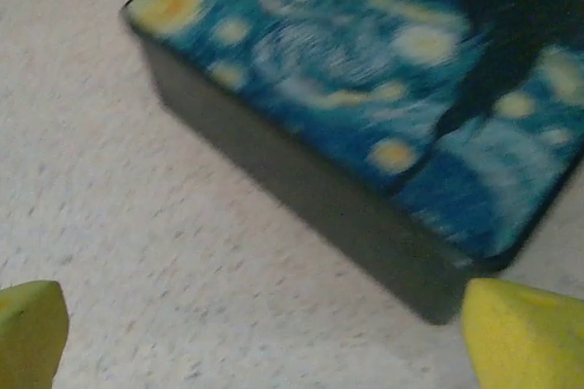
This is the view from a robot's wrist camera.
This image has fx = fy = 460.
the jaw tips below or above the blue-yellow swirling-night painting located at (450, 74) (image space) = below
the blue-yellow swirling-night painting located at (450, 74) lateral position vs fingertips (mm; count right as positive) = +91
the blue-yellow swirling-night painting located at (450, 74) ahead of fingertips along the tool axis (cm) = 14.3
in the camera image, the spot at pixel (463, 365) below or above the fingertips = below
